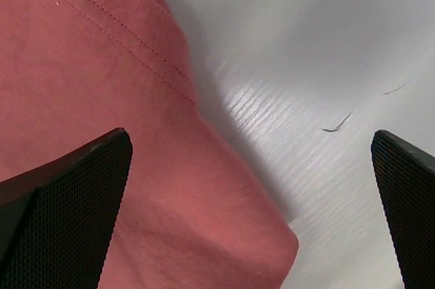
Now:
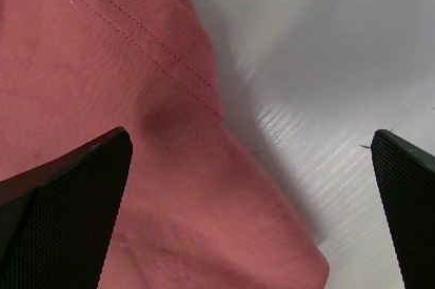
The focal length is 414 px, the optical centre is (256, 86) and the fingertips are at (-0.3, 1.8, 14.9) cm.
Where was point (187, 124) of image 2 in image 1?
[165, 112]
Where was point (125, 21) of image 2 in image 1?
[107, 20]
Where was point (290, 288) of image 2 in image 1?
[263, 262]
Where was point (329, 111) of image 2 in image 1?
[293, 99]
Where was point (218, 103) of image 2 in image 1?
[193, 93]
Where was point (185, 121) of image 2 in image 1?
[164, 109]
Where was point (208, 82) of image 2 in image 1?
[183, 74]
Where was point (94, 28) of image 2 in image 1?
[78, 27]
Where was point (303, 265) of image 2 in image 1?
[275, 240]
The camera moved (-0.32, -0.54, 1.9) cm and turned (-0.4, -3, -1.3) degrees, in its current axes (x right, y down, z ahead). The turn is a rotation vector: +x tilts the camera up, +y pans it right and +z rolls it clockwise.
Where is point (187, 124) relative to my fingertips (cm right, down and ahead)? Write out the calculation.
Same point in image 1: (165, 112)
Lens distortion: small
Without the rotation = (165, 112) rotated by (0.4, 3, 1.3) degrees = (187, 107)
Parallax in y = 107 − 124 = -17 px
Pixels from centre = 107 − 86 = 21 px
Depth = (focal length × move down − pixels from centre × move ahead) ÷ parallax = (414 × (-0.54) − 21 × 1.9) ÷ (-17) = (-223.56 − 39.9) ÷ (-17) = -263.46 ÷ (-17) = 15.5 cm
Right of the camera = (x − centre x) × depth ÷ focal length = (187 − 256) × 15.5 ÷ 414 = -2.6 cm
Down from the camera = (y − centre y) × depth ÷ focal length = (124 − 86) × 15.5 ÷ 414 = 1.4 cm
From the fingertips = (right, down, depth) − fingertips = (-2.6, 1.4, 15.5) − (-0.3, 1.8, 14.9) = (-2.3, -0.4, 0.6) cm
Between the fingers? maybe
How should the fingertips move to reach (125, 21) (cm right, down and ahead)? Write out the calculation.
Same point in image 1: (107, 20)
Lens distortion: small
Without the rotation = (107, 20) rotated by (0.4, 3, 1.3) degrees = (132, 15)
Parallax in x = 132 − 125 = 7 px, too small to triangulate
Depth ≈ 14.8 cm
Right of the camera = (x − centre x) × depth ÷ focal length = (125 − 256) × 14.8 ÷ 414 = -4.7 cm
Down from the camera = (y − centre y) × depth ÷ focal length = (21 − 86) × 14.8 ÷ 414 = -2.3 cm
From the fingertips = (right, down, depth) − fingertips = (-4.7, -2.3, 14.8) − (-0.3, 1.8, 14.9) = (-4.4, -4.1, -0.1) cm
Between the fingers? no
